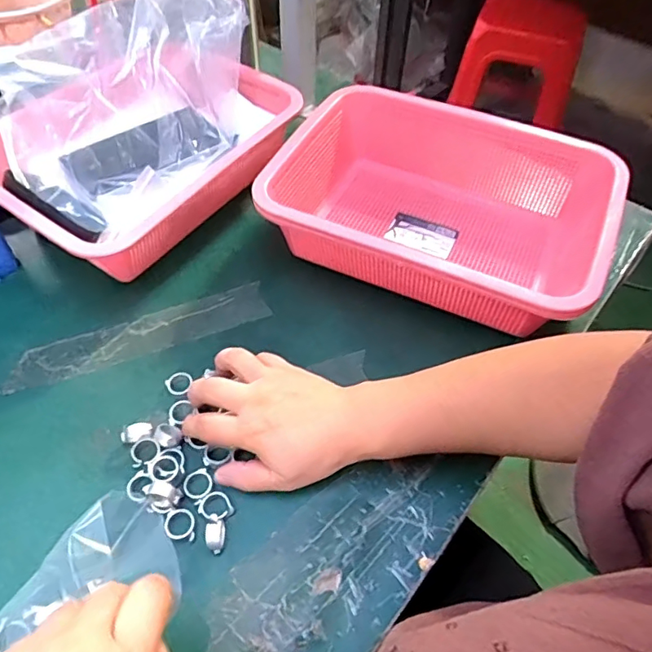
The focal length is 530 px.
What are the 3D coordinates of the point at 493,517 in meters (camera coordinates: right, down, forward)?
(0.368, 0.420, 1.157)

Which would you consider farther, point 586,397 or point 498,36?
point 498,36

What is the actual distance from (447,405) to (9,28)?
726mm

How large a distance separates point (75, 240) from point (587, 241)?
0.43 metres

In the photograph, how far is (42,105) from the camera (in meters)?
0.53

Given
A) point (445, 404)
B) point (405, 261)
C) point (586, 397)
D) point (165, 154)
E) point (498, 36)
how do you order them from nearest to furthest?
1. point (586, 397)
2. point (445, 404)
3. point (405, 261)
4. point (165, 154)
5. point (498, 36)

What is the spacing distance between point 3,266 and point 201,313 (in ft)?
0.66

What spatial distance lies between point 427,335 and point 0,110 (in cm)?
45.2

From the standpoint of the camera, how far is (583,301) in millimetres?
390

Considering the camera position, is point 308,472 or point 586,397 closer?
point 586,397

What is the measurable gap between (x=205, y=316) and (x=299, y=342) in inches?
3.62

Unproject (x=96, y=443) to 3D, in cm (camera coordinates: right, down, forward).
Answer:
(-18.2, 9.4, 41.9)

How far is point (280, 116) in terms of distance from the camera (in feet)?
1.83

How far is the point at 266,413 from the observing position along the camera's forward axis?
14.71 inches

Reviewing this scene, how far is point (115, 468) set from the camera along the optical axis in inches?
15.97

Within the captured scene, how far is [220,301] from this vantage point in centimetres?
50.2

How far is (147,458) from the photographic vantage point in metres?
0.41

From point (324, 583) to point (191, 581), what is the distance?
90 millimetres

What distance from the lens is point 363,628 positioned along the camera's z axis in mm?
344

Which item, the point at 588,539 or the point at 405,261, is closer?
the point at 588,539

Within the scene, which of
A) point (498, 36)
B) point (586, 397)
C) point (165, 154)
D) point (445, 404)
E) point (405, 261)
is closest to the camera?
point (586, 397)

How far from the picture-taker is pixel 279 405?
0.37 m

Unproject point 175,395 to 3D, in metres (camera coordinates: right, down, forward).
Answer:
(-0.125, 0.058, 0.439)
